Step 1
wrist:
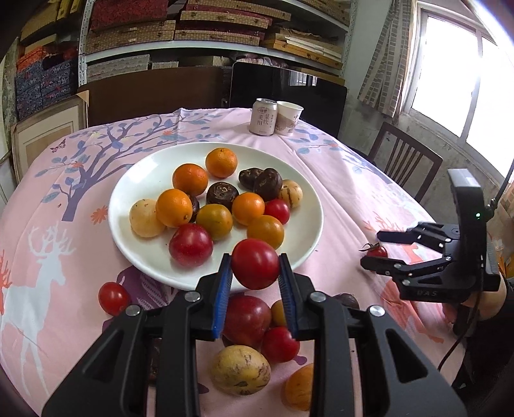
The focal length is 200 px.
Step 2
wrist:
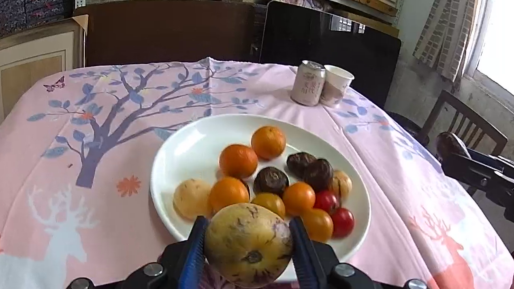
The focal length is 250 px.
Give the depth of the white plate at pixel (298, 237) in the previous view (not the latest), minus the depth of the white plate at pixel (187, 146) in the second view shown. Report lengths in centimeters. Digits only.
-9.5
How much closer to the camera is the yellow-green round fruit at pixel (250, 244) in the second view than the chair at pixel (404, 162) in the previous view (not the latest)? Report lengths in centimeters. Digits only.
62.9
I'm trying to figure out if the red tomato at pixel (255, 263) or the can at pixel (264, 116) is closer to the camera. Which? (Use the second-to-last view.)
red tomato
